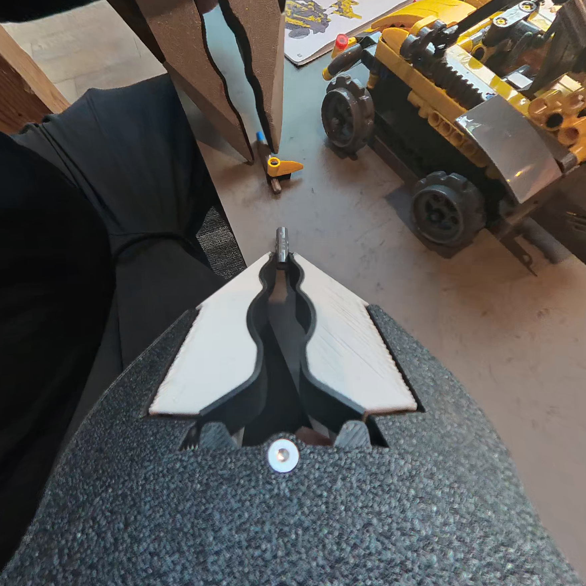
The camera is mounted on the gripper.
<question>Work out how much farther pixel (370, 8) lies from the camera than the small grey pin at (282, 244) does. A rough figure will do. Answer in a sentence.</question>
<answer>Pixel (370, 8) sits 64 mm further back.</answer>
<question>Which one is more in the foreground, the axle at (276, 186) or the building booklet at (339, 8)? Answer in a sentence.</question>
<answer>The axle is closest.</answer>
<question>If I drew a straight line from the building booklet at (339, 8) to the small grey pin at (282, 244), how long would it be? A rough figure will do. Tell me briefly.</question>
<answer>Estimated: 221 mm.</answer>
<question>what depth is pixel (71, 20) at
A rough figure will do. Answer in a sentence.</question>
<answer>It's about 1218 mm away.</answer>
<question>Is the separation between pixel (564, 102) and the camera under 60 mm?</question>
<answer>No.</answer>
<question>Quick one: pixel (105, 201) or pixel (393, 267), which is farther out from the camera? Tell me briefly.</question>
<answer>Probably pixel (105, 201).</answer>
<question>which of pixel (468, 151) and pixel (484, 137) does the camera see from farther away
Tell me briefly.</question>
<answer>Pixel (468, 151), by depth.</answer>
